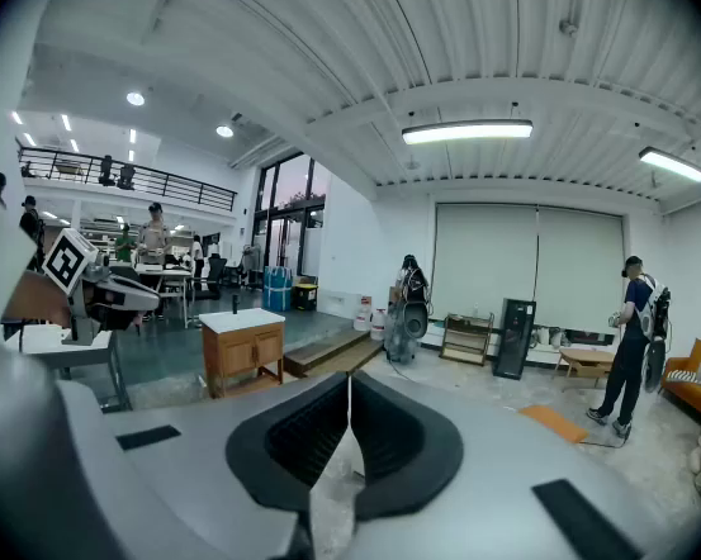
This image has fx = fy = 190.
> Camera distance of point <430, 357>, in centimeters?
About 276.1 centimeters.
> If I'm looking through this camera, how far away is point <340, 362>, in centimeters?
About 225.8 centimeters from the camera.
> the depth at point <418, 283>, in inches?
91.9 inches from the camera.
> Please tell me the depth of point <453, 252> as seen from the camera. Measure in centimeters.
About 310.6 centimeters.
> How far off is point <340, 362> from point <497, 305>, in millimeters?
Roughly 2636 millimeters in a straight line.
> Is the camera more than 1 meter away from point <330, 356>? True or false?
true
